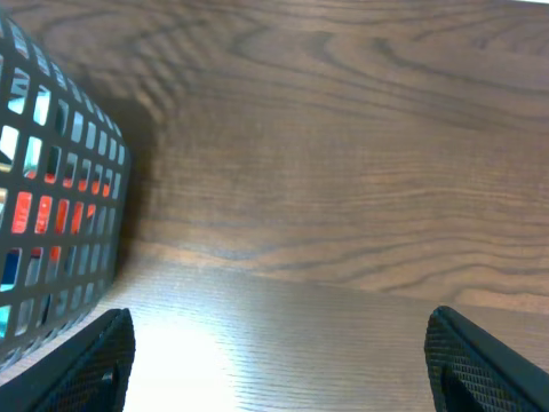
Tell me how much farther the gripper must advance to line up with the basket seen at (26, 153). In centimeters, please. Round it. Say it as you would aloud. fourteen centimetres
What lateral offset do the fingertips have to make up to be aligned with the basket seen at (26, 153)? In centimeters, please. Round it. Say it as you would aloud. sixteen centimetres left
